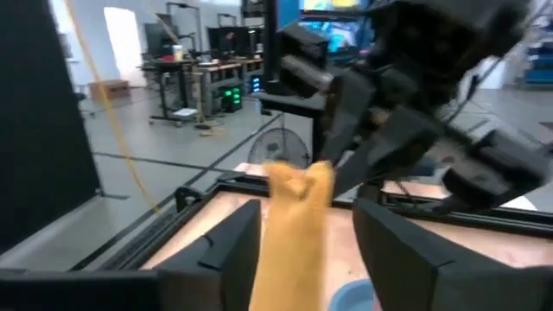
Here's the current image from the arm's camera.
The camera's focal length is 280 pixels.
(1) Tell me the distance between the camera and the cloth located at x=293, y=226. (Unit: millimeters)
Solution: ~149 millimetres
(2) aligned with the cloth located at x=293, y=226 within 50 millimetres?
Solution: yep
